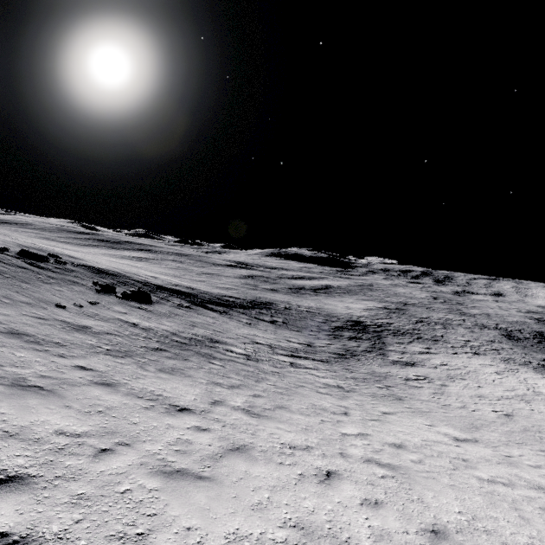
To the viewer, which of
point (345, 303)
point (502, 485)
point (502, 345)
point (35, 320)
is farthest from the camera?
point (345, 303)

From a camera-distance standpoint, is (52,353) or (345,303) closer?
(52,353)

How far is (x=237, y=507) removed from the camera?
4538 mm

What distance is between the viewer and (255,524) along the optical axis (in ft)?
14.0

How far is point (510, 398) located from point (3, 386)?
26354 millimetres

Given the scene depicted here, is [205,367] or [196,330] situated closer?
[205,367]

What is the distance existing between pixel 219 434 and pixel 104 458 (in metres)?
2.75

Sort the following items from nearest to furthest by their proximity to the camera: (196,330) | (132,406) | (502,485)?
1. (132,406)
2. (502,485)
3. (196,330)

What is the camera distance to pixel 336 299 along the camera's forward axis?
191ft

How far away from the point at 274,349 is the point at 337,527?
646 inches

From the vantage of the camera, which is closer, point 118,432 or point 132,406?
point 118,432

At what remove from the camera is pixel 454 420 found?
13.9 m

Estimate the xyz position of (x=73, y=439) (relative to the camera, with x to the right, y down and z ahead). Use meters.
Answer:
(-3.64, 3.07, 5.02)

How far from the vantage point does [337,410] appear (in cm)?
1179

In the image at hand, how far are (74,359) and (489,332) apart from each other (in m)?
53.2

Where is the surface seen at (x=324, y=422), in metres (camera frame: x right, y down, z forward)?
(1.87, 5.41, 9.92)

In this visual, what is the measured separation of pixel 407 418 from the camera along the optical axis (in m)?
12.9

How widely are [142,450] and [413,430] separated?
1054 cm

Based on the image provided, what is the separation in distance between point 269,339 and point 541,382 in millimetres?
23195

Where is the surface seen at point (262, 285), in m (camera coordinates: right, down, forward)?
(-2.18, 3.05, 59.45)

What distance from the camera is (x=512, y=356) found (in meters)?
31.7

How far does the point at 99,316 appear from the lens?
14.9m

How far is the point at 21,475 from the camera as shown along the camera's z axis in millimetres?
3927
